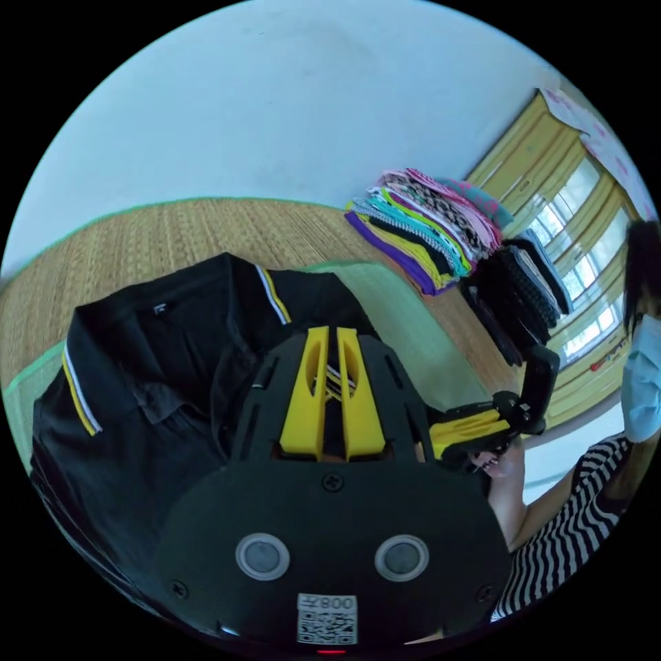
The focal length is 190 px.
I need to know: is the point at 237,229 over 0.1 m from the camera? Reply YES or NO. YES.
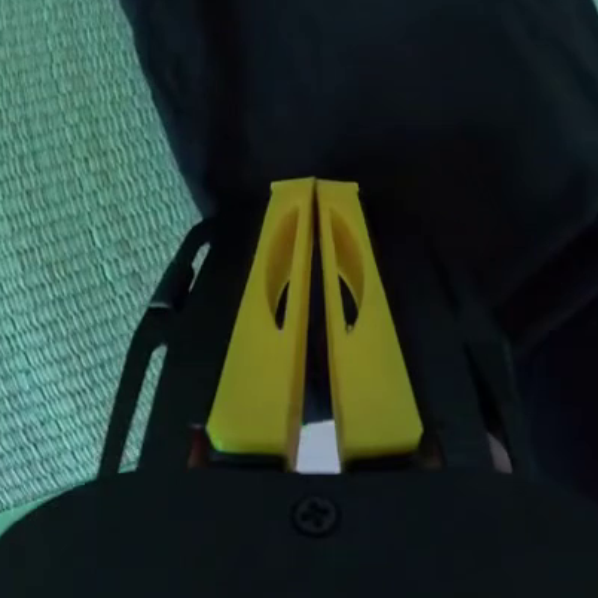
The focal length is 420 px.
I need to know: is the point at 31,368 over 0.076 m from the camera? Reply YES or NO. YES.
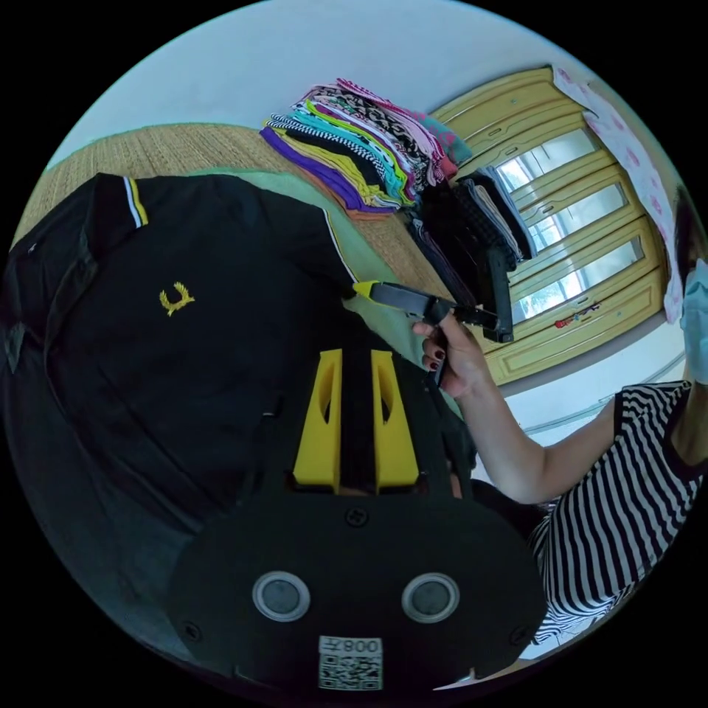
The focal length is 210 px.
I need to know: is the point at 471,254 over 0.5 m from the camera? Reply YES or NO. YES.
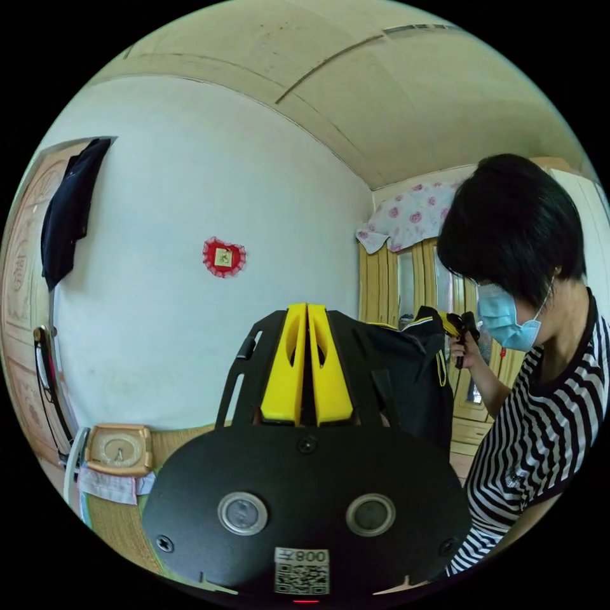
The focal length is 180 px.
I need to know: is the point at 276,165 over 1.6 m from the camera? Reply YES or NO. NO.
